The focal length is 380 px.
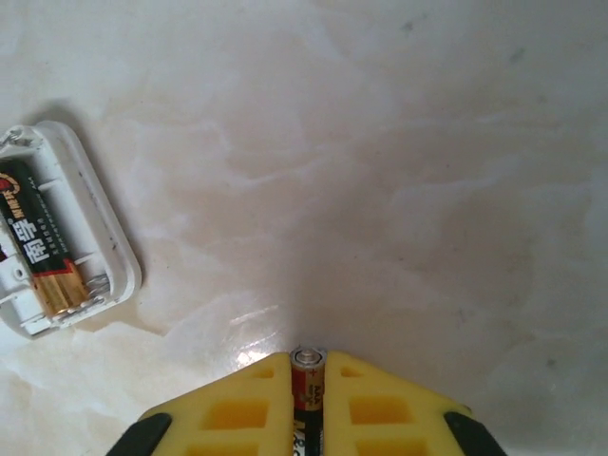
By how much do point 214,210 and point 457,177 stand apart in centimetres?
5.8

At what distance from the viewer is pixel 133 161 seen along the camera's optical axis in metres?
0.100

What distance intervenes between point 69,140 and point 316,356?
9.0 cm

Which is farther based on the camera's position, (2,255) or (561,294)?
(2,255)

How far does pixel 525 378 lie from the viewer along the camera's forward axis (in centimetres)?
8.0

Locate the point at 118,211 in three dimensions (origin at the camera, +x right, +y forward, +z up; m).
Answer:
(-0.052, 0.104, 0.006)

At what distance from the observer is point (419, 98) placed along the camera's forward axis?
0.077 meters

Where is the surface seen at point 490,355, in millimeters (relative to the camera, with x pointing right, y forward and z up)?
(41, 82, -27)

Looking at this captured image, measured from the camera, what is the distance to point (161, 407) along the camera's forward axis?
0.066 meters

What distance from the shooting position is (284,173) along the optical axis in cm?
8.8

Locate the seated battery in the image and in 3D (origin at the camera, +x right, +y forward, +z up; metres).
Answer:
[38, 256], at (-0.070, 0.097, -0.007)

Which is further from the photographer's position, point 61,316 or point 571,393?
point 61,316

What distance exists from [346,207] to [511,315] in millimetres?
42

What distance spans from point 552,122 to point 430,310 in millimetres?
45

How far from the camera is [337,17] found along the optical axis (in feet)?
0.258

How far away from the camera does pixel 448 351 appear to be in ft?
0.277

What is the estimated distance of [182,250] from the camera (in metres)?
0.100
